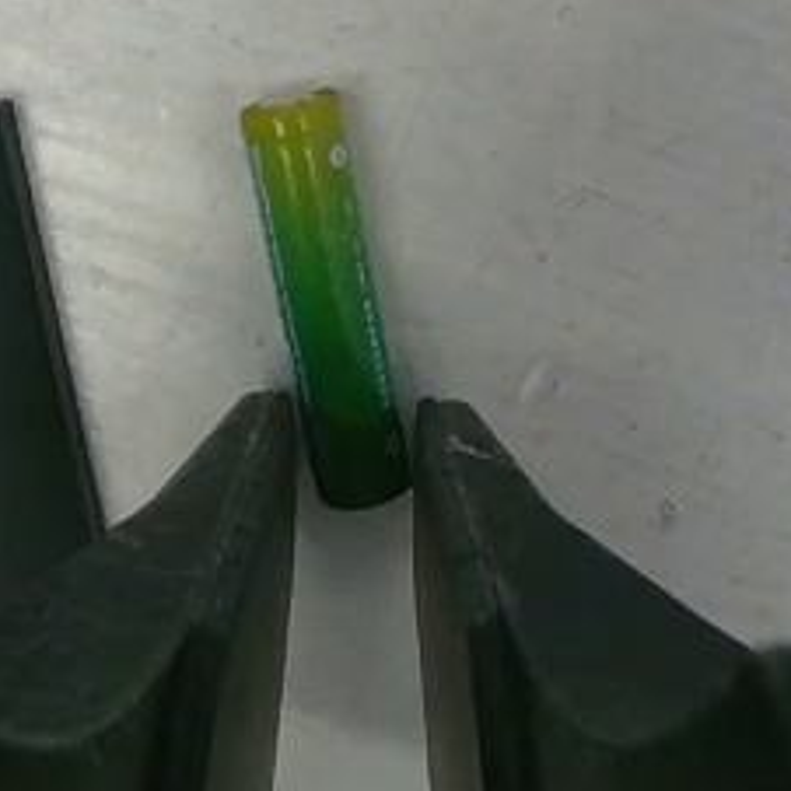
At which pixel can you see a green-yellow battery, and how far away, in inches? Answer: [327, 281], 5.5 in
